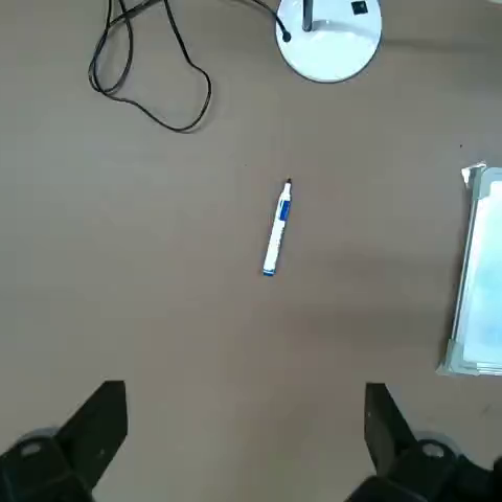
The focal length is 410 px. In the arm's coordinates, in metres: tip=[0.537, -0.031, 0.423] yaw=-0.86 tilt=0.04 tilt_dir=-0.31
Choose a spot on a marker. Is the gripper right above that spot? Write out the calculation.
Marker: pixel (284, 199)
Spot straight below the gripper: (258, 261)
Error right in the picture ≈ 0.035 m
Error up in the picture ≈ 0.086 m
Picture right, in the arm's axes = (cos(yaw), sin(yaw)) = (cos(-0.86), sin(-0.86)) = (0.652, -0.758)
Picture up, in the arm's axes = (-sin(yaw), cos(yaw)) = (0.758, 0.652)
Move = error right × picture right + error up × picture up = 0.035 × (0.652, -0.758) + 0.086 × (0.758, 0.652) = (0.088, 0.030) m
Target = tip + move = (0.537, -0.031) + (0.088, 0.030) = (0.625, -0.001) m
Distance to move = √(0.088² + 0.030²) = 0.093 m
Lined up (within 0.02 m)? 0.093 ≥ 0.02, so no
